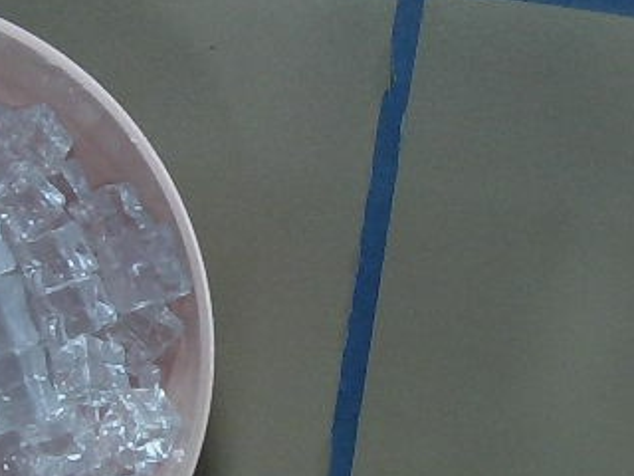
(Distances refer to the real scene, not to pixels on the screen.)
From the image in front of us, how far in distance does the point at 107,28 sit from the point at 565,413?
228 mm

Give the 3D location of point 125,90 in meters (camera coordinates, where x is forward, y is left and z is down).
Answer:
(0.357, 0.073, -0.056)

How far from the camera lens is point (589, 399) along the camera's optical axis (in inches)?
13.58

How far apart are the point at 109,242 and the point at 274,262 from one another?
0.069 metres

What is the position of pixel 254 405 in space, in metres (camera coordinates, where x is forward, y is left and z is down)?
(0.348, 0.024, 0.064)

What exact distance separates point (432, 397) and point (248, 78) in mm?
141

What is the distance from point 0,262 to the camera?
11.73 inches

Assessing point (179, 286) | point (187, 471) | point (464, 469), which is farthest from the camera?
point (464, 469)

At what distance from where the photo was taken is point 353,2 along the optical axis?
0.356 metres

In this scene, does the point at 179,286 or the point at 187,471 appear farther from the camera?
the point at 179,286

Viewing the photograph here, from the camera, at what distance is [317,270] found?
0.351 meters

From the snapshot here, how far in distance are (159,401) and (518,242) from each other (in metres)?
0.147

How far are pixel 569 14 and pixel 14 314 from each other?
22.9 centimetres

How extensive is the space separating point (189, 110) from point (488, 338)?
14.3 cm

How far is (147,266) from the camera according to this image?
0.298m

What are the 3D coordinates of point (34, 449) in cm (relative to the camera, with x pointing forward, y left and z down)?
(29.9, 9.4, 7.0)

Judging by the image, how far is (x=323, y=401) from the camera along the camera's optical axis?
347mm

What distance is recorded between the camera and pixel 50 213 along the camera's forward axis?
30.7 centimetres

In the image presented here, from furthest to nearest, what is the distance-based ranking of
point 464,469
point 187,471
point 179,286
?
point 464,469
point 179,286
point 187,471

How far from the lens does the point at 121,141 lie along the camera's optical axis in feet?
0.889

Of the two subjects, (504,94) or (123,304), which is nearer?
(123,304)

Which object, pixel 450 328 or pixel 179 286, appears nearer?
pixel 179 286

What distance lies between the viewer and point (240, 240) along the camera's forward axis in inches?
13.85
